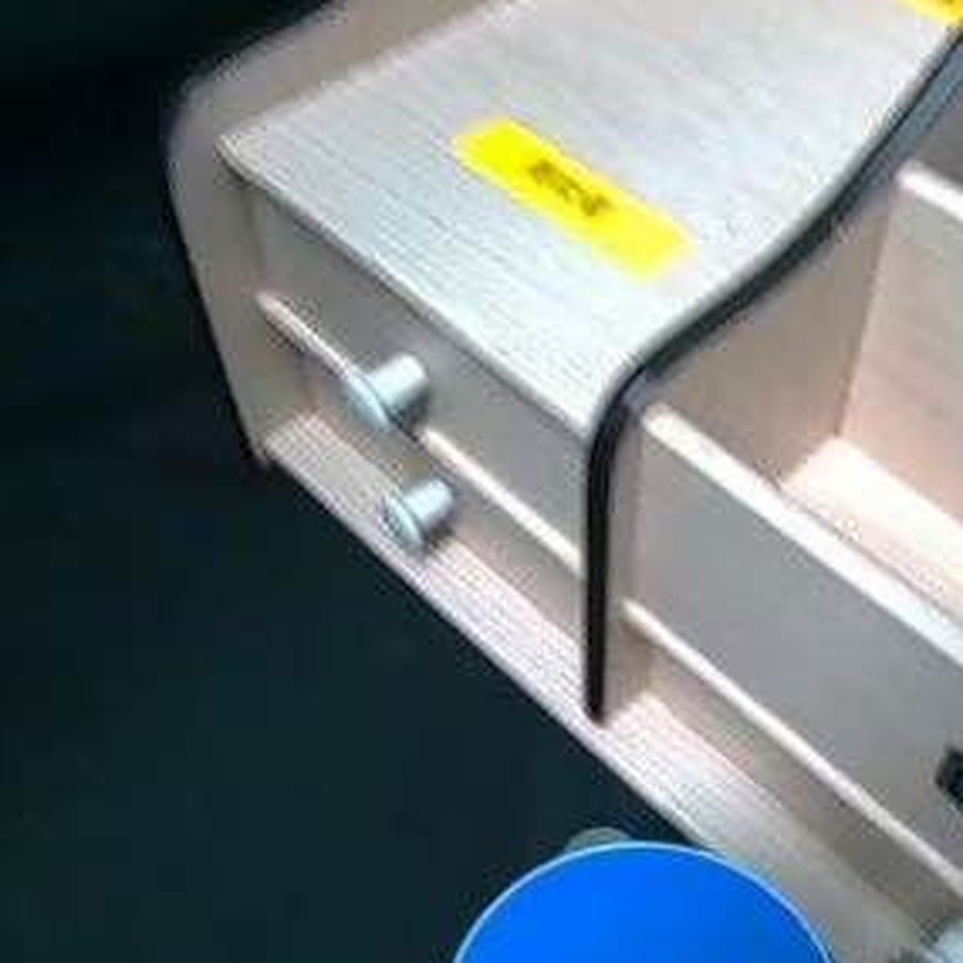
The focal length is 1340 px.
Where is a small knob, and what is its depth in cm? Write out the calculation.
Position in the image: (383, 393)
Edges: (350, 410), (427, 384)
Apparent span = √((427 - 350)² + (410 - 384)²) = 81 px
Real span ≈ 1.5 cm
Depth = focal length · real span / apparent span = 1340 · 1.5 / 81 = 24.8 cm
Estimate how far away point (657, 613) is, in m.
0.231
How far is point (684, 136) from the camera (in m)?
0.250
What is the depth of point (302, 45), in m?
0.248
